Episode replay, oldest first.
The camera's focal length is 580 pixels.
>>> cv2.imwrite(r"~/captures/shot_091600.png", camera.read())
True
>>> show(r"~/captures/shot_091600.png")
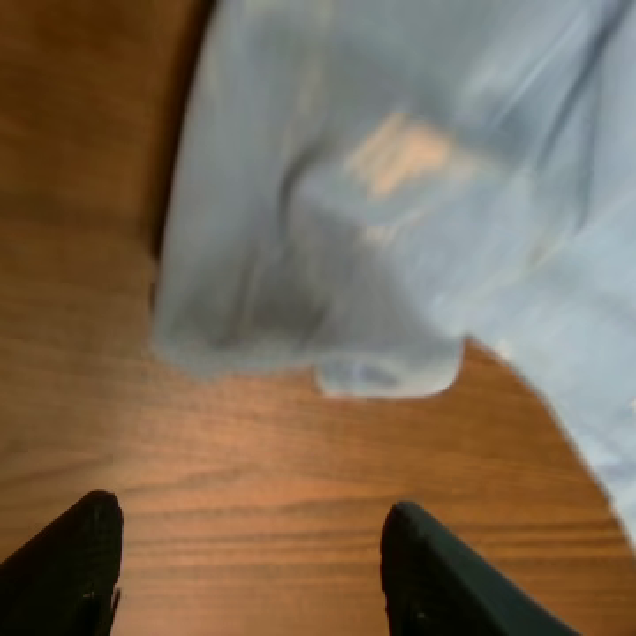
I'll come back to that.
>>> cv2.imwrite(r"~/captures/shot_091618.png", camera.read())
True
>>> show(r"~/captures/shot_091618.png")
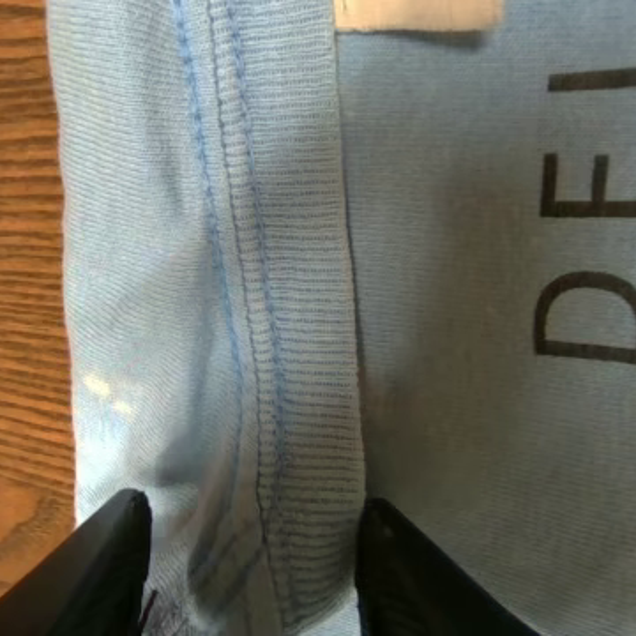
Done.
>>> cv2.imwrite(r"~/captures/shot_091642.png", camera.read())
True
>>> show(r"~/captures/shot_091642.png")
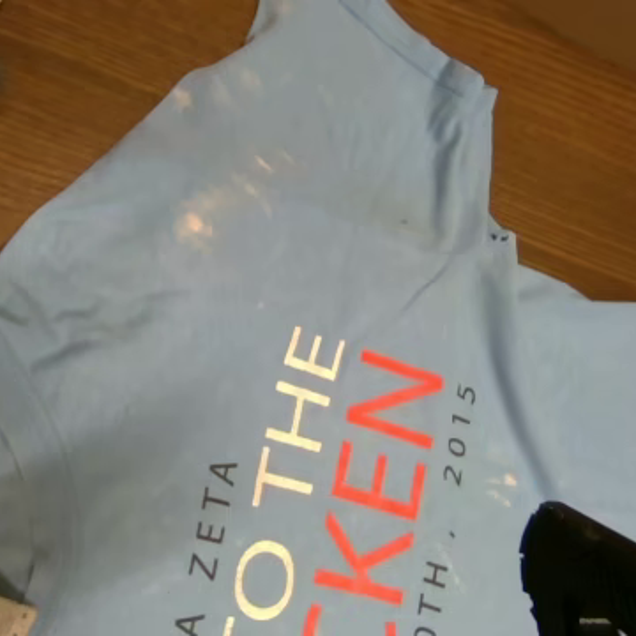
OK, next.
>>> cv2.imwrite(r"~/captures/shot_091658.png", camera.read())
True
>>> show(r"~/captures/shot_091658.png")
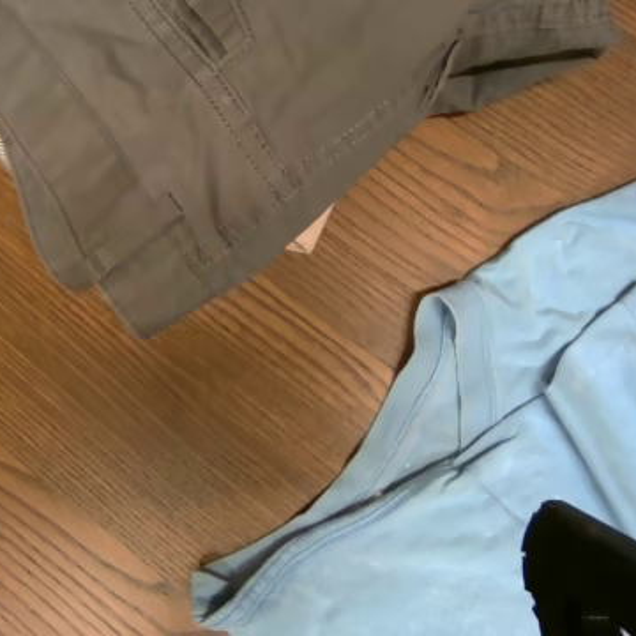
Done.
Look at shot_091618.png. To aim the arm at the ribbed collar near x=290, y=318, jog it 0.6cm right and 3.3cm up.
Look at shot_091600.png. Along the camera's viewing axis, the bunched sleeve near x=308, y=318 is 17.9cm out.
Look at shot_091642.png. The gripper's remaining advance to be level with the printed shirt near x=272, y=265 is 23.2cm.
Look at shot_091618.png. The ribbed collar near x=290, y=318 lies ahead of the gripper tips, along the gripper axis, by 1.0cm.
